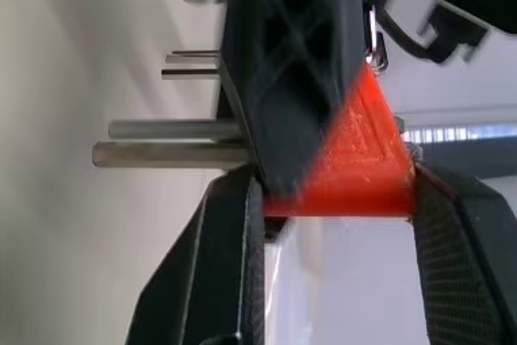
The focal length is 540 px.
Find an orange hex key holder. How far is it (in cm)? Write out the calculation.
Location: (355, 158)
Edges: (324, 143), (413, 205)
Apparent span = sqrt((413 - 324)^2 + (205 - 143)^2) = 108 px
Actual span ≈ 1.9 cm
Distance = focal length * actual span / apparent span = 540 * 1.9 / 108 = 9.5 cm
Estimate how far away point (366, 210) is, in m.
0.094
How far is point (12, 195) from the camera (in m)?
0.175
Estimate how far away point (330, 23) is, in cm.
9.7
